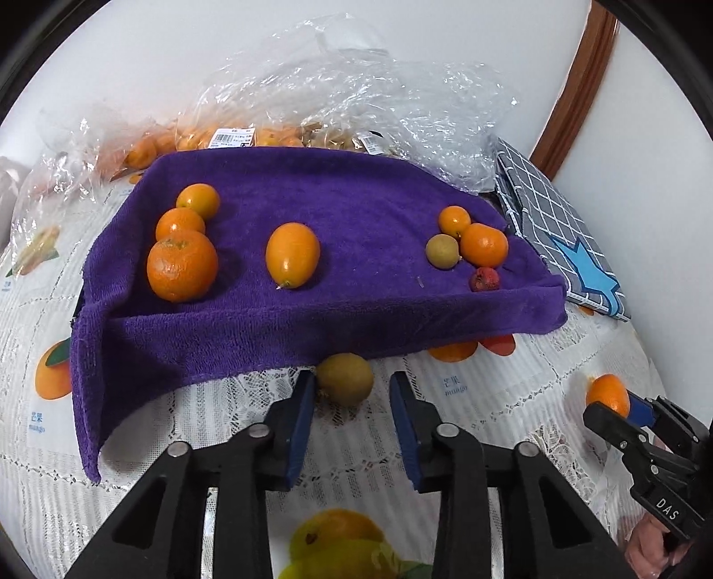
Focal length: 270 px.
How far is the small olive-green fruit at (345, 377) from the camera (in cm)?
11.8
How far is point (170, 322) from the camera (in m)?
0.086
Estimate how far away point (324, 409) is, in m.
0.118
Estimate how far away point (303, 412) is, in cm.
8.6
